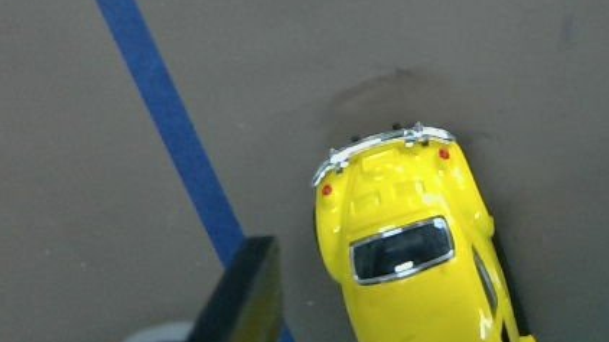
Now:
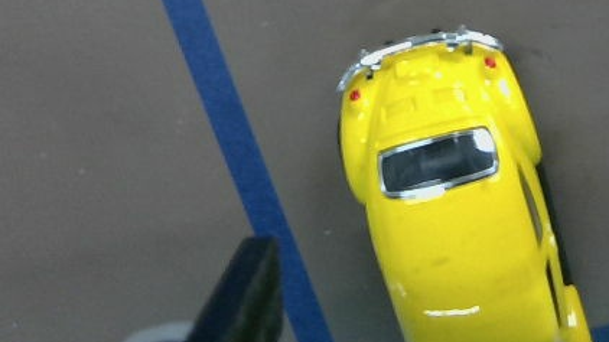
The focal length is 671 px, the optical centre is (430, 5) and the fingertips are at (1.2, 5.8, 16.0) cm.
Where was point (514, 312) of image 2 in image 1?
out of view
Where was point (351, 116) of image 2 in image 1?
[325, 209]
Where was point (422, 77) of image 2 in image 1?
[385, 172]
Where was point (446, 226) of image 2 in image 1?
[412, 307]
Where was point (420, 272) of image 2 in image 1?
out of view
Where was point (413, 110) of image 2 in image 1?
[378, 203]
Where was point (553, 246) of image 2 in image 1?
[508, 306]
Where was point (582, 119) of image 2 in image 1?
[529, 189]
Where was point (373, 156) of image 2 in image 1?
[345, 246]
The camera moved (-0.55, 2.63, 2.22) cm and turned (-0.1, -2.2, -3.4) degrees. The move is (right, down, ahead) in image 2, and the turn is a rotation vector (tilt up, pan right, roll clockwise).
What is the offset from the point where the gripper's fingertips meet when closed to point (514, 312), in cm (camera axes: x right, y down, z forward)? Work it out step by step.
Match in image 1: out of view, so can't triangulate
Depth by eye ≈ 14.1 cm
Right of the camera = (x - centre x) · depth / focal length = (514 - 430) · 14.1 / 671 = 1.8 cm
Down from the camera = (y - centre y) · depth / focal length = (312 - 5) · 14.1 / 671 = 6.5 cm
Offset = (right, down, depth) - fingertips = (1.8, 6.5, 14.1) - (1.2, 5.8, 16.0) = (0.6, 0.7, -1.9) cm
Between the fingers? yes
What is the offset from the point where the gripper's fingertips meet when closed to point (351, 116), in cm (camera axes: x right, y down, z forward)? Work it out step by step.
Match in image 1: (325, 209)
Lens distortion: small
Corrected for the turn = (325, 209) rotated by (0.1, 2.2, 3.4) degrees = (340, 201)
Shift in y = 201 - 116 = 85 px
Pixels from centre = 201 - 5 = 196 px
Depth = (focal length · move down - pixels from centre · move ahead) / shift = (671 · 2.63 - 196 · 2.22) / 85 = (1764.73 - 435.12) / 85 = 1329.61 / 85 = 15.6 cm
Right of the camera = (x - centre x) · depth / focal length = (351 - 430) · 15.6 / 671 = -1.8 cm
Down from the camera = (y - centre y) · depth / focal length = (116 - 5) · 15.6 / 671 = 2.6 cm
Offset = (right, down, depth) - fingertips = (-1.8, 2.6, 15.6) - (1.2, 5.8, 16.0) = (-3.0, -3.2, -0.4) cm
Between the fingers? no
